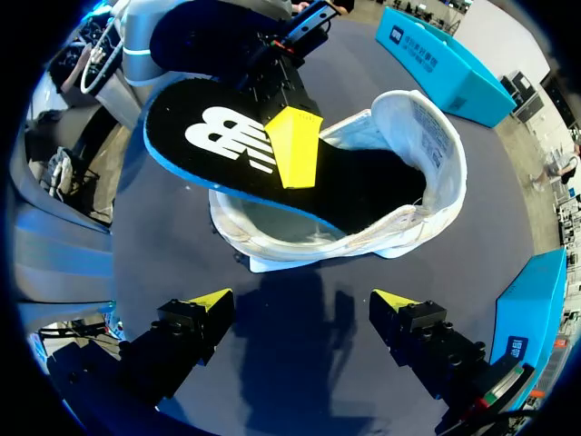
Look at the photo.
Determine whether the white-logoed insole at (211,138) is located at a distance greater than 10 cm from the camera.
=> no
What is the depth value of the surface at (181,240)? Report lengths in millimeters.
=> About 199 mm from the camera.
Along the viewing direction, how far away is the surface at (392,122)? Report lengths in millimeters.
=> I'd say 98 mm.
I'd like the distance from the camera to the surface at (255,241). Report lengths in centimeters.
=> I'd estimate 10.7 cm.
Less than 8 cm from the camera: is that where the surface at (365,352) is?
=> no
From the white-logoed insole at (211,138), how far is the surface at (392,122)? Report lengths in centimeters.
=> It comes to 10.3 cm.
